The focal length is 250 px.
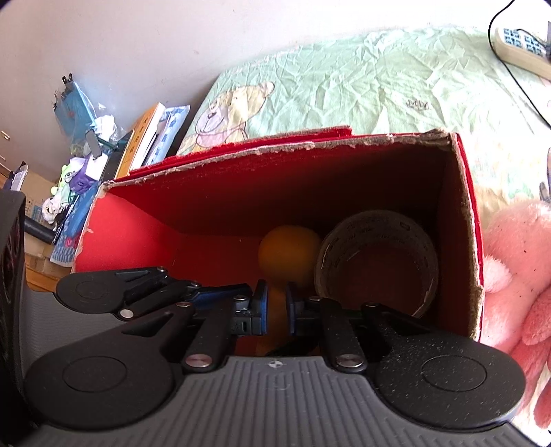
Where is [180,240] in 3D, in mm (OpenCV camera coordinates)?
(-121, 20, 312)

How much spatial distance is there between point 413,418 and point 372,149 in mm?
108

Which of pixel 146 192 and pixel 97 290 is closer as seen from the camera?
pixel 97 290

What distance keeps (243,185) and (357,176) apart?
0.075 meters

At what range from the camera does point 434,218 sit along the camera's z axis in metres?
0.146

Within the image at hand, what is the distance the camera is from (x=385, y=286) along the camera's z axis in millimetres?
190

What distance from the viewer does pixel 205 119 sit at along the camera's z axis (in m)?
0.426

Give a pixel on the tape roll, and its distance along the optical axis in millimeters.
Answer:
(377, 261), 200 millimeters

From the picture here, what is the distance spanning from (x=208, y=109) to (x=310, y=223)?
0.355m

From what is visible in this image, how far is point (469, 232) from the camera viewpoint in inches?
2.83

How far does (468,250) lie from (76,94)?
895 millimetres

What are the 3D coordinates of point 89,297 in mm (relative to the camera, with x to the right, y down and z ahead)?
(-98, 38, 104)

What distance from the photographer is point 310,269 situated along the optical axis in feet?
0.595

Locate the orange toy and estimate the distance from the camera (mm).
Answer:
[289,251], 185 mm

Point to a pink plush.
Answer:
(520, 275)

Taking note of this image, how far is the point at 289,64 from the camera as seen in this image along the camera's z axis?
0.399 m

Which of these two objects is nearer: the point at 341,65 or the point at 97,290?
the point at 97,290

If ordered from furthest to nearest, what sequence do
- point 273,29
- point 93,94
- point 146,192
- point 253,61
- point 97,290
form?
point 93,94
point 253,61
point 273,29
point 146,192
point 97,290

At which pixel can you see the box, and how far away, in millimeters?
(214, 193), 187 millimeters

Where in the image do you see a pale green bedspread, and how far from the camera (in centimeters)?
(362,89), 29.9 centimeters

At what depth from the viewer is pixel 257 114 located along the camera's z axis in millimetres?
365

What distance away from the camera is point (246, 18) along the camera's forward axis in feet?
1.237
